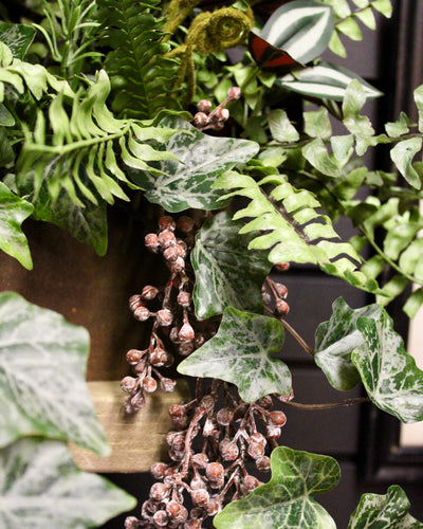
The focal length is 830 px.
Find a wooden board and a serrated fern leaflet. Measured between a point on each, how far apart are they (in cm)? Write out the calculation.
Wooden board: pixel (130, 430), depth ≈ 46.5 cm
Serrated fern leaflet: pixel (292, 226), depth ≈ 43.6 cm
Difference across the image ≈ 14.3 cm
Depth difference = 46.5 − 43.6 = 2.9 cm
Total distance = √(difference across the image² + depth difference²) = √(14.3² + 2.9²) = 14.6 cm
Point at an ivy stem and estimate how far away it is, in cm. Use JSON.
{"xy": [328, 404], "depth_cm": 46.3}
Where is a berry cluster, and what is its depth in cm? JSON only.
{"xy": [163, 313], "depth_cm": 45.1}
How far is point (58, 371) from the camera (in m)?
0.352
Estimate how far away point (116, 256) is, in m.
0.490
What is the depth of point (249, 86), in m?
0.529
